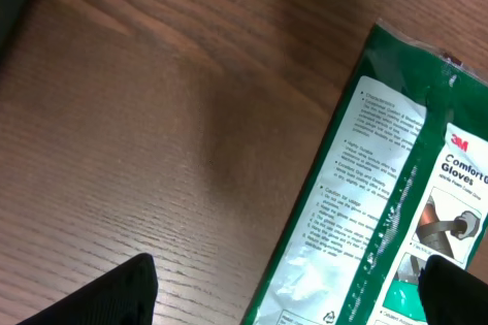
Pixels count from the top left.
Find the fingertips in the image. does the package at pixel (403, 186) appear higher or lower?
In the image, the package at pixel (403, 186) appears higher than the fingertips.
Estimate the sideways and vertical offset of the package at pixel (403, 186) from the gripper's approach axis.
Go 7.9 centimetres right and 4.5 centimetres down.
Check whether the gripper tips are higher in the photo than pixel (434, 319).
Yes.
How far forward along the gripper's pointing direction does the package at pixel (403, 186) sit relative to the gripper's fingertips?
12.1 centimetres ahead.
